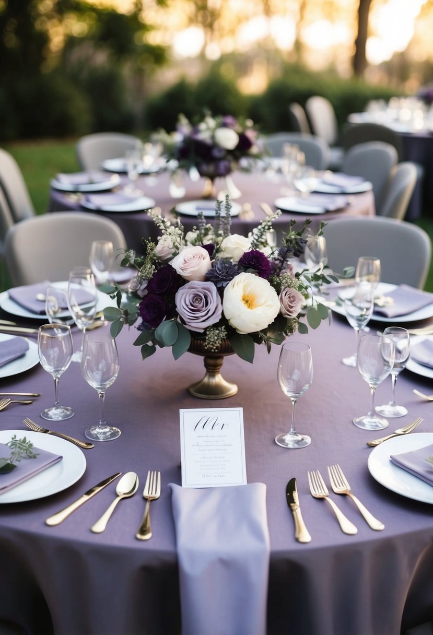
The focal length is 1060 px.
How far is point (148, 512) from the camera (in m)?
1.73
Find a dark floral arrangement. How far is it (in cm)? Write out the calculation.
Location: (219, 288)
Edges: (106, 292), (337, 281)
Span in pixels = sqrt((337 - 106)^2 + (292 - 281)^2) = 231 px
True span: about 42.9 cm
Distance = focal length * true span / span in pixels = 1060 * 42.9 / 231 = 196.9 cm
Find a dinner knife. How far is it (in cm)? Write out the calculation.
Location: (80, 501)
Edges: (46, 524), (120, 472)
Span in pixels = sqrt((120 - 46)^2 + (524 - 472)^2) = 90 px
True span: about 15.0 cm
Distance = focal length * true span / span in pixels = 1060 * 15.0 / 90 = 176.7 cm
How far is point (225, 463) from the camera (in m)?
1.83
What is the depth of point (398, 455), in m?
1.87
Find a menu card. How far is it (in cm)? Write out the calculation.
Location: (212, 447)
Edges: (209, 409), (215, 486)
Span in pixels = sqrt((215 - 209)^2 + (486 - 409)^2) = 77 px
True span: about 13.5 cm
Distance = focal length * true span / span in pixels = 1060 * 13.5 / 77 = 185.8 cm
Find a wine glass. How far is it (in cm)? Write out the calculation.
Location: (294, 386)
Edges: (292, 447), (296, 341)
Span in pixels = sqrt((296 - 292)^2 + (447 - 341)^2) = 106 px
True span: about 18.9 cm
Distance = focal length * true span / span in pixels = 1060 * 18.9 / 106 = 189.0 cm
